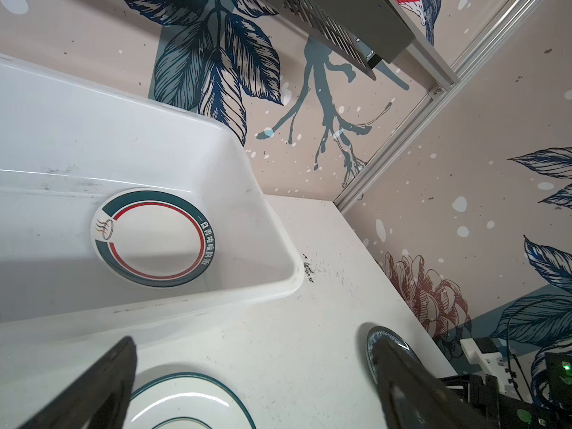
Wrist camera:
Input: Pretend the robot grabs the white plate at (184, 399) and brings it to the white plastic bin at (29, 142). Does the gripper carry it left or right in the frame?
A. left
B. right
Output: A.
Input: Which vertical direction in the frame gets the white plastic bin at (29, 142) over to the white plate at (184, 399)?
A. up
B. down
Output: B.
